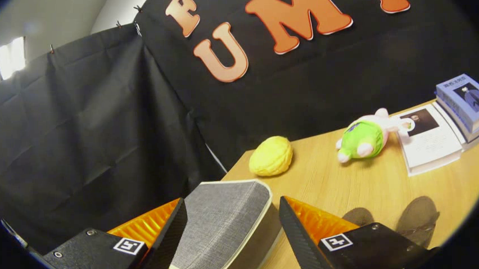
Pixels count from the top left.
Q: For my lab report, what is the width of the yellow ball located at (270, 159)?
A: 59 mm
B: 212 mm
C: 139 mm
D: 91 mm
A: C
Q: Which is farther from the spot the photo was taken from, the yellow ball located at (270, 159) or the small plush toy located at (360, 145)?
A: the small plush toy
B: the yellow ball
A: B
